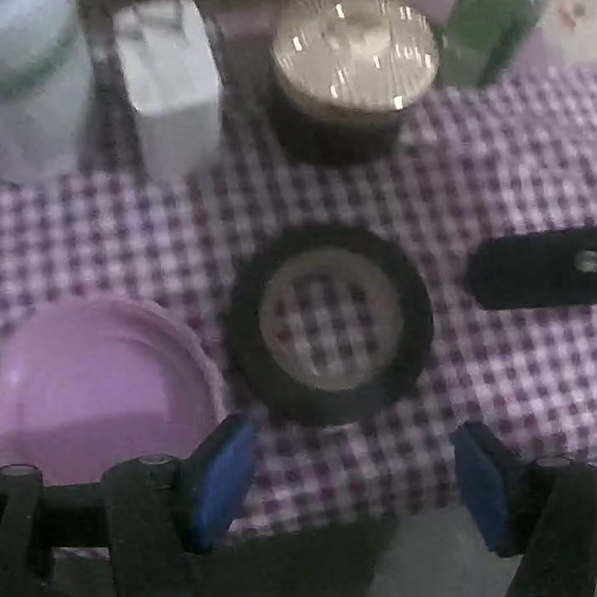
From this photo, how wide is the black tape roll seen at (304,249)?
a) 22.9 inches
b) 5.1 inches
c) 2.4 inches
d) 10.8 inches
c
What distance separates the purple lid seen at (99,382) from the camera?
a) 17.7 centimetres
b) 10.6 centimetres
a
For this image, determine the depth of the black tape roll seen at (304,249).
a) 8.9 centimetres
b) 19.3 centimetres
b
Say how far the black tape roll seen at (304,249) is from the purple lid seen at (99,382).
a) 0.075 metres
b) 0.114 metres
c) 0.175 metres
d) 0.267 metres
a
